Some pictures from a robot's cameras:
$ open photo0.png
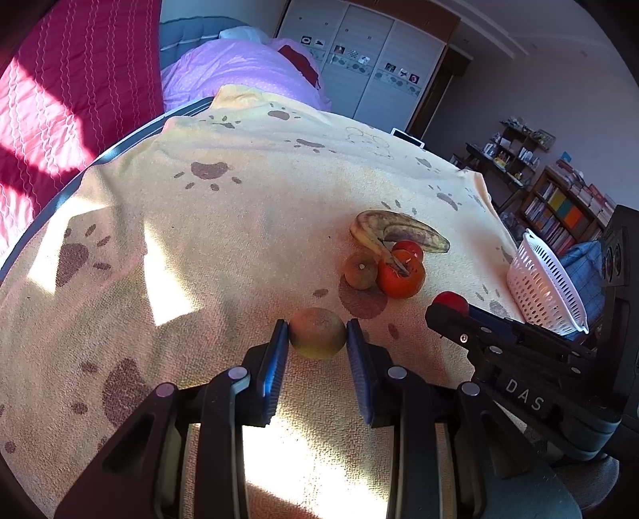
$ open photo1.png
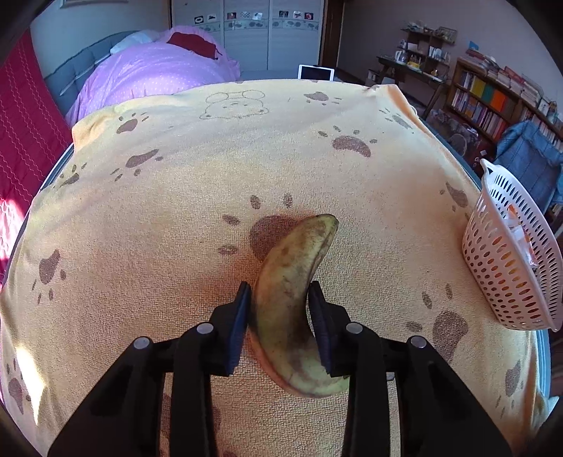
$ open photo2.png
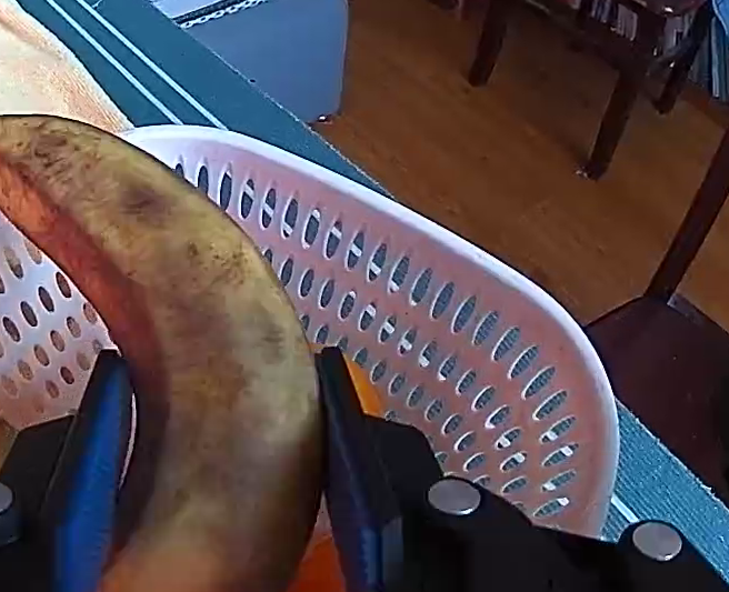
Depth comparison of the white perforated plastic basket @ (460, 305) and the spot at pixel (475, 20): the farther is the spot at pixel (475, 20).
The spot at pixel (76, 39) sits 12.6 inches from the camera.
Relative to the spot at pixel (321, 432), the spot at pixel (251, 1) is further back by 39.7 inches.
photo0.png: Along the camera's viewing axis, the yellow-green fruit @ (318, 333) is 4.4 inches out.
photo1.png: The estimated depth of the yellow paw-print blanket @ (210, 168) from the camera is 7.4 inches.
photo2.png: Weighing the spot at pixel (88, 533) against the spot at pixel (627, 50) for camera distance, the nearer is the spot at pixel (88, 533).
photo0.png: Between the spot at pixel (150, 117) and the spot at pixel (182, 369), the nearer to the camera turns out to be the spot at pixel (182, 369).
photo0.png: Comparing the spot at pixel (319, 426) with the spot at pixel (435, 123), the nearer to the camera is the spot at pixel (319, 426).
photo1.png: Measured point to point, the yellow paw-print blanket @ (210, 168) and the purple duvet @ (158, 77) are 32.5 inches apart.
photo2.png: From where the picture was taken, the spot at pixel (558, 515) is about 5.9 inches away.
